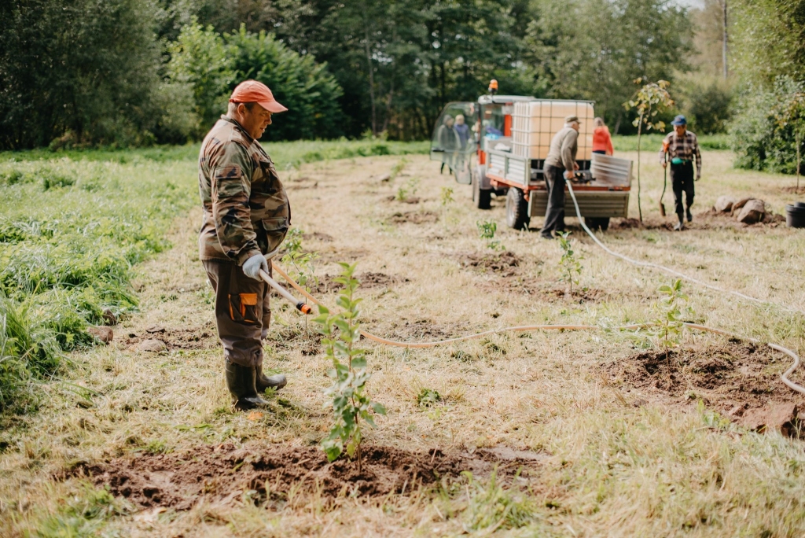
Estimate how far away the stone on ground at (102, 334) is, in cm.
537.5
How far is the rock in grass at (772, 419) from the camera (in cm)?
385.7
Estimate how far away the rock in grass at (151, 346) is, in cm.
524.2
